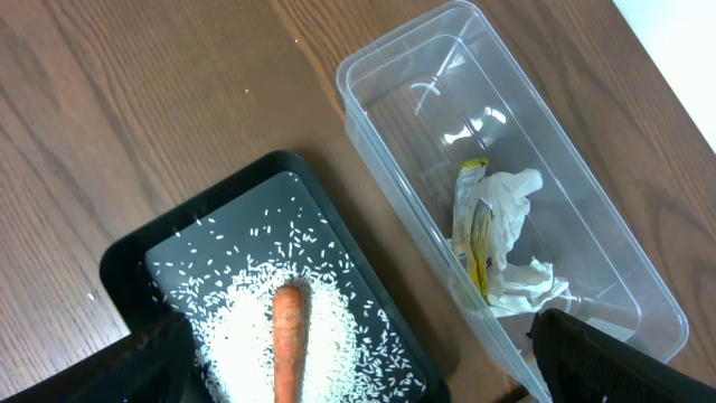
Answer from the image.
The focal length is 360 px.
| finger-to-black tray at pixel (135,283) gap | 30 cm. |
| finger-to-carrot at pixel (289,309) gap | 23 cm. |
